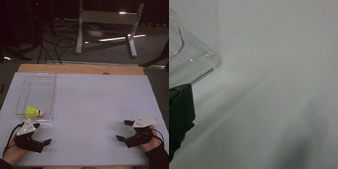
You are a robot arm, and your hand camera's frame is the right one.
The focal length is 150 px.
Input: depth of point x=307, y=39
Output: Somewhere near 19.2 cm.
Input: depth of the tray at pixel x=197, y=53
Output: Somewhere near 15.6 cm.
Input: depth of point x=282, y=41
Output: Somewhere near 18.4 cm.
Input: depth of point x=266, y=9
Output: Somewhere near 22.2 cm.
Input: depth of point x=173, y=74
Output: Somewhere near 13.8 cm.
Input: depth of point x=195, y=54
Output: Somewhere near 15.5 cm.
